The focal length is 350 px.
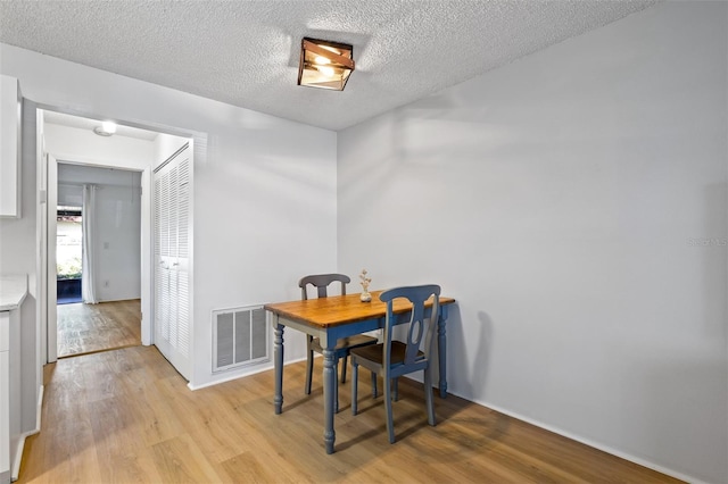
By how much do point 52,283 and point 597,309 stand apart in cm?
469

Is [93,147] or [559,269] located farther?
[93,147]

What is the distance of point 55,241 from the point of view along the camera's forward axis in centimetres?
347

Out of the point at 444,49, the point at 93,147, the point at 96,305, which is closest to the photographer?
the point at 444,49

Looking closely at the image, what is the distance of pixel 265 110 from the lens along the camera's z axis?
3.19m

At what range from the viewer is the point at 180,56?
2.24 metres

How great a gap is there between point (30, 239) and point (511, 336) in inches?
124

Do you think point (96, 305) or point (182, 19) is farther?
point (96, 305)

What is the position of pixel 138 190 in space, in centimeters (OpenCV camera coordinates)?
(-473, -108, 728)

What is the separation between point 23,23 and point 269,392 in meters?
2.77

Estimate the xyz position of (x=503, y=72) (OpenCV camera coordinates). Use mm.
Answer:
(964, -1177, 2404)

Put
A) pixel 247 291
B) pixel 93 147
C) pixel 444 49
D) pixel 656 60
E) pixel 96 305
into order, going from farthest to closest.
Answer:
pixel 96 305
pixel 93 147
pixel 247 291
pixel 444 49
pixel 656 60

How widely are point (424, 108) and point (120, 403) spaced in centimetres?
326

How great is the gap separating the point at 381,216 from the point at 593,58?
191 cm

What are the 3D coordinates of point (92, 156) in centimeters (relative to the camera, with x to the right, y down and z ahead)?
(-290, -92, 372)

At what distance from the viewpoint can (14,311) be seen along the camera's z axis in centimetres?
170

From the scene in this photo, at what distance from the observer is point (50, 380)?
117 inches

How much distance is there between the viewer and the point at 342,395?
2672 mm

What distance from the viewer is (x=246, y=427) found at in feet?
7.27

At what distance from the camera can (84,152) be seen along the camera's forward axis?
12.1ft

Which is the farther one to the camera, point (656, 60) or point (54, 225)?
point (54, 225)

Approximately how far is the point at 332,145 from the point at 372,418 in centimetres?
270

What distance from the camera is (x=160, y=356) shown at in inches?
142
